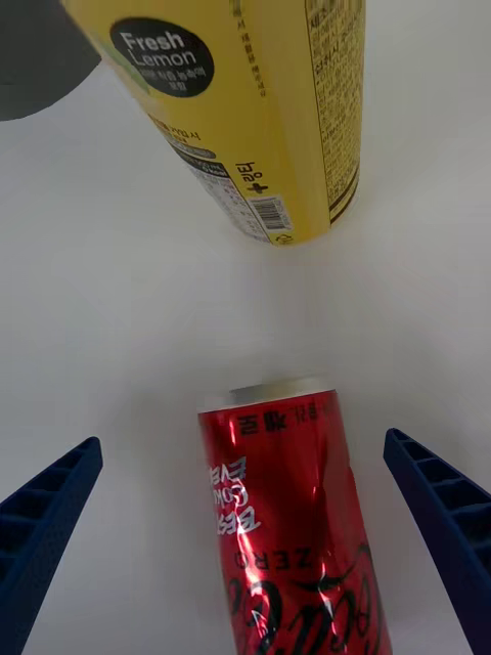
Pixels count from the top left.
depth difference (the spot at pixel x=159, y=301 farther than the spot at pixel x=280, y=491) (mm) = 75
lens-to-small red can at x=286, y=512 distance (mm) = 122
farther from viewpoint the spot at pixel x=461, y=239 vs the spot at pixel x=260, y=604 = spot at pixel x=461, y=239
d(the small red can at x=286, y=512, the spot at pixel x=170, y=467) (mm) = 81
